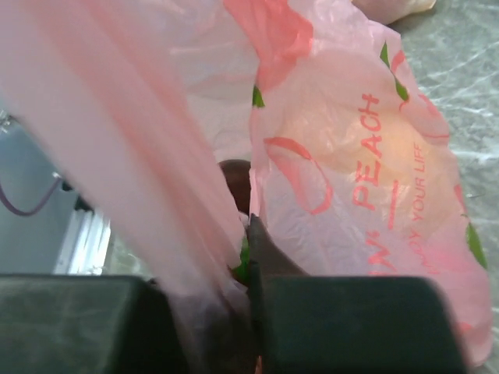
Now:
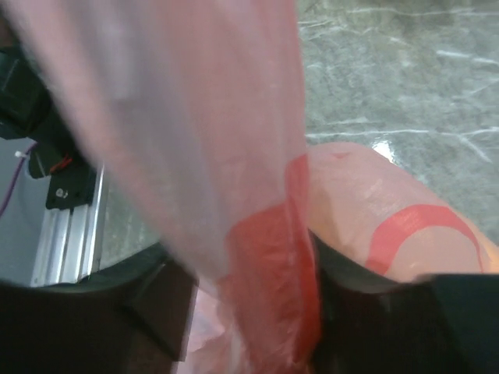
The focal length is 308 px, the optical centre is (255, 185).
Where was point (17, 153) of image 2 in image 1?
[54, 174]
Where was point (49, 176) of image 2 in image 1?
[77, 189]
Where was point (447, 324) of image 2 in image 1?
on the gripper
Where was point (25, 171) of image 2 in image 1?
[59, 186]
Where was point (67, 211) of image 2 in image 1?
[90, 213]
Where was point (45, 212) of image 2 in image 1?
[73, 212]
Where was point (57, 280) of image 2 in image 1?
[78, 259]
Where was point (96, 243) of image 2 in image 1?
[112, 229]
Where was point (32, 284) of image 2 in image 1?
[57, 264]
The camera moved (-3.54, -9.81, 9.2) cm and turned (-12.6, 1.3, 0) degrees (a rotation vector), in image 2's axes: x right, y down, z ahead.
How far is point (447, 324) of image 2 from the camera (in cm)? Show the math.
In image 1: it moves with the camera, so can't triangulate
Depth by eye ~ 3.1 cm
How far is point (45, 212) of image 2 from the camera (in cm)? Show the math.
In image 1: (73, 212)
Lens distortion: small
Without the rotation = (73, 212) rotated by (12.6, -1.3, 0) degrees = (62, 144)
Disparity in y = 144 - 212 = -68 px
Pixels from centre = 144 - 185 = -41 px
Depth = (focal length * move down - pixels from centre * move ahead) / disparity = (308 * (-9.81) - (-41) * 9.2) / (-68) = (-3021.48 - (-377.2)) / (-68) = -2644.28 / (-68) = 38.9 cm
